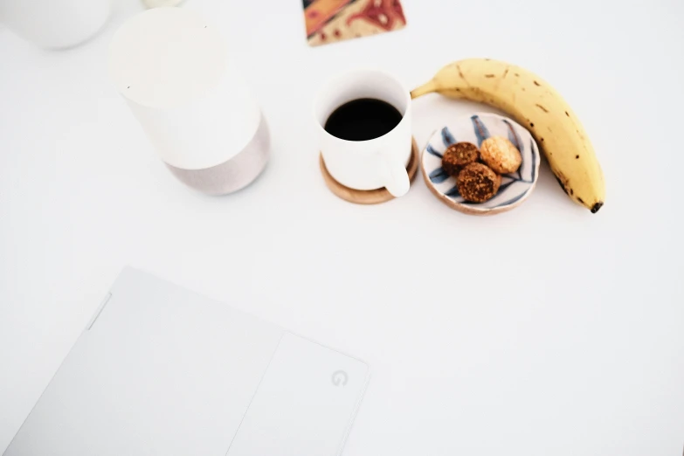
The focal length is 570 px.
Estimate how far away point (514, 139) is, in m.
0.52
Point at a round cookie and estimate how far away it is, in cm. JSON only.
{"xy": [500, 155], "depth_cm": 49.6}
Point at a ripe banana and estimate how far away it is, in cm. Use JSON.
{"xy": [531, 116], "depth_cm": 51.5}
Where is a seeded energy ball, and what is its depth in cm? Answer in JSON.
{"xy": [478, 183], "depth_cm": 48.9}
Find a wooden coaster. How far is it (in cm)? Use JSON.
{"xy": [368, 194], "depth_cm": 52.3}
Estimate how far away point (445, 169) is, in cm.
51.5
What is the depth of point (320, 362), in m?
0.48
